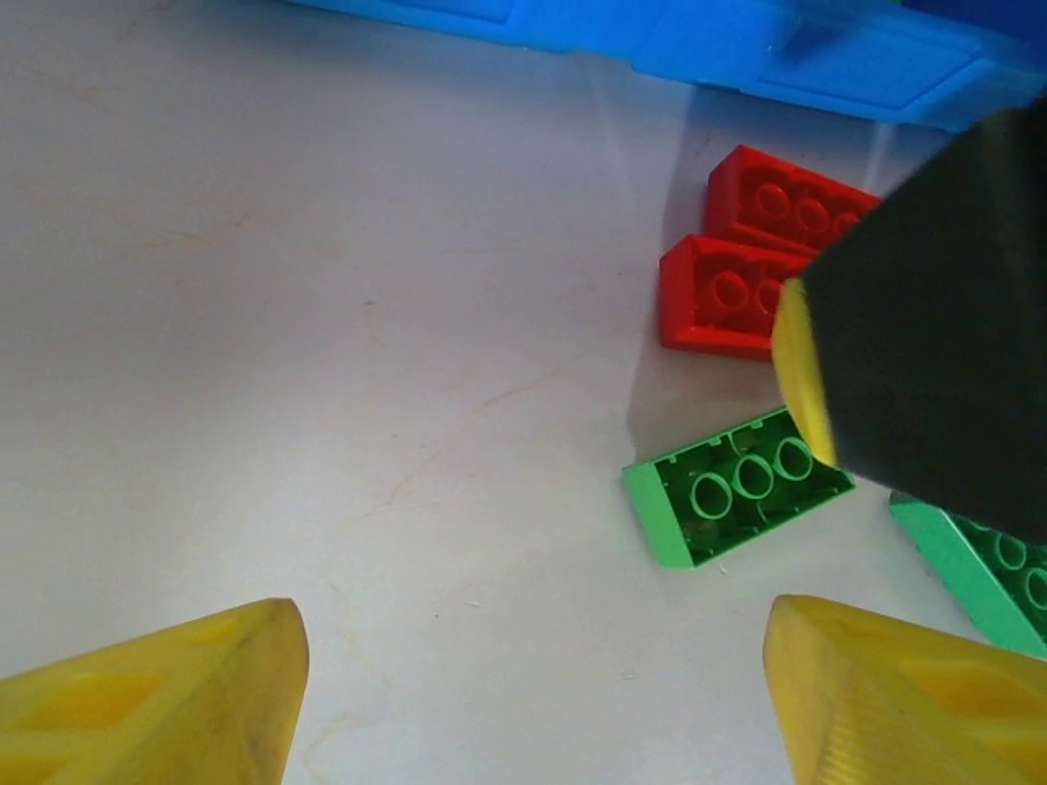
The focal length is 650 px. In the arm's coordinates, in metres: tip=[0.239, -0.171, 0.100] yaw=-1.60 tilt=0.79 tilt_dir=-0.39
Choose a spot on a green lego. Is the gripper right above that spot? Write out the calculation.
Green lego: pixel (725, 489)
Where the gripper would land: (429, 607)
Error right in the picture ≈ 0.079 m
Error up in the picture ≈ 0.030 m
Picture right, in the arm's axes = (cos(yaw), sin(yaw)) = (cos(-1.60), sin(-1.60)) = (-0.029, -1.000)
Picture up, in the arm's axes = (-sin(yaw), cos(yaw)) = (1.000, -0.029)
Move = error right × picture right + error up × picture up = 0.079 × (-0.029, -1.000) + 0.030 × (1.000, -0.029) = (0.028, -0.080) m
Goal = tip + move = (0.239, -0.171) + (0.028, -0.080) = (0.267, -0.251) m
Length of the move = √(0.028² + (-0.080)²) = 0.085 m
Lined up (within 0.02 m)? 0.085 ≥ 0.02, so no
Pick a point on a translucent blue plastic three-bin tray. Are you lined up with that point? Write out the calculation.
Translucent blue plastic three-bin tray: pixel (939, 64)
Where the gripper would land: (429, 607)
Error right in the picture ≈ 0.157 m
Error up in the picture ≈ 0.172 m
Picture right, in the arm's axes = (cos(yaw), sin(yaw)) = (cos(-1.60), sin(-1.60)) = (-0.029, -1.000)
Picture up, in the arm's axes = (-sin(yaw), cos(yaw)) = (1.000, -0.029)
Move = error right × picture right + error up × picture up = 0.157 × (-0.029, -1.000) + 0.172 × (1.000, -0.029) = (0.167, -0.162) m
Goal = tip + move = (0.239, -0.171) + (0.167, -0.162) = (0.406, -0.333) m
Length of the move = √(0.167² + (-0.162)²) = 0.233 m
Lined up (within 0.02 m)? 0.233 ≥ 0.02, so no
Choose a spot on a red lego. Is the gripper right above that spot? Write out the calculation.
Red lego: pixel (769, 203)
Where the gripper would land: (429, 607)
Error right in the picture ≈ 0.105 m
Error up in the picture ≈ 0.126 m
Picture right, in the arm's axes = (cos(yaw), sin(yaw)) = (cos(-1.60), sin(-1.60)) = (-0.029, -1.000)
Picture up, in the arm's axes = (-sin(yaw), cos(yaw)) = (1.000, -0.029)
Move = error right × picture right + error up × picture up = 0.105 × (-0.029, -1.000) + 0.126 × (1.000, -0.029) = (0.123, -0.109) m
Goal = tip + move = (0.239, -0.171) + (0.123, -0.109) = (0.362, -0.280) m
Length of the move = √(0.123² + (-0.109)²) = 0.164 m
Lined up (within 0.02 m)? 0.164 ≥ 0.02, so no
